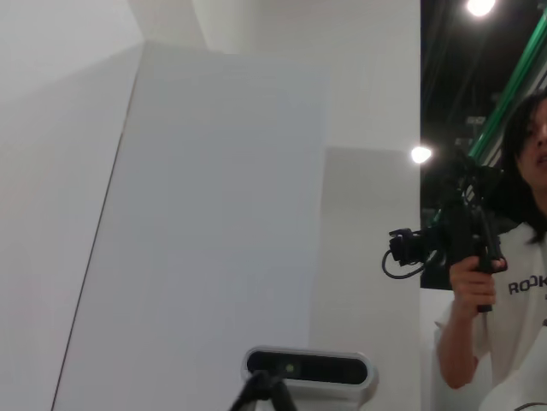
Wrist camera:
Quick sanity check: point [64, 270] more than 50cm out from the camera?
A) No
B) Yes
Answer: B) Yes
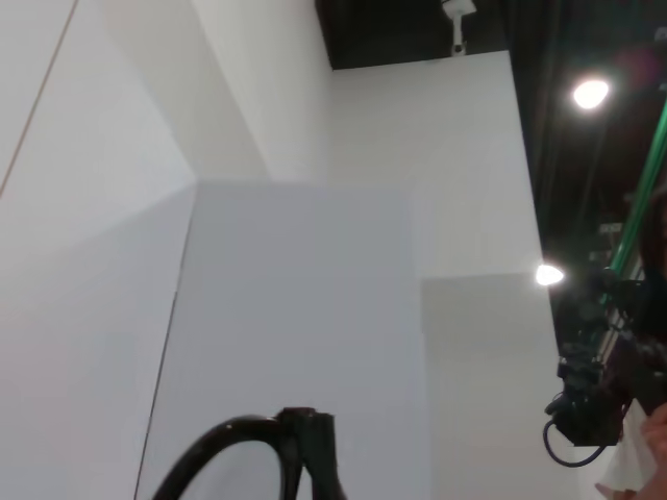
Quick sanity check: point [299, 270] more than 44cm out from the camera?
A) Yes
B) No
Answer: A) Yes
